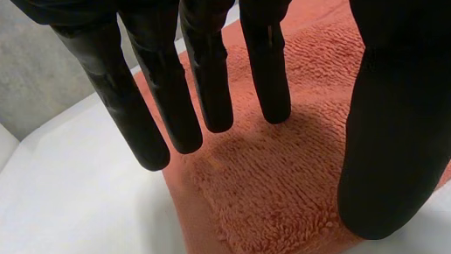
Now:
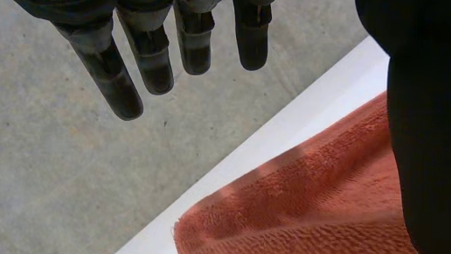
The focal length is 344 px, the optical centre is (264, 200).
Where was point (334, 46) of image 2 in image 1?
out of view
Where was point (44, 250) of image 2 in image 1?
[42, 71]
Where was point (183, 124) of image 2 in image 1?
out of view
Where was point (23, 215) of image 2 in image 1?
[24, 35]
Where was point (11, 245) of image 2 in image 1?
[14, 60]
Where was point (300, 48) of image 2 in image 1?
out of view
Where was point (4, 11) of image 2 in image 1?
out of view
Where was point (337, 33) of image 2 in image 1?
out of view
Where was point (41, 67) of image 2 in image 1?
out of view
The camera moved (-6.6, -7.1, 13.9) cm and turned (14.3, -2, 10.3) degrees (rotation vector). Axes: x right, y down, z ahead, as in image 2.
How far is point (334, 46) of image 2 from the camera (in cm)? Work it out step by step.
Same point in image 1: out of view, so can't triangulate
Depth ≈ 61.5 cm
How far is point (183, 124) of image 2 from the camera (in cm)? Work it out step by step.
Same point in image 1: out of view, so can't triangulate
Depth ≈ 53.0 cm
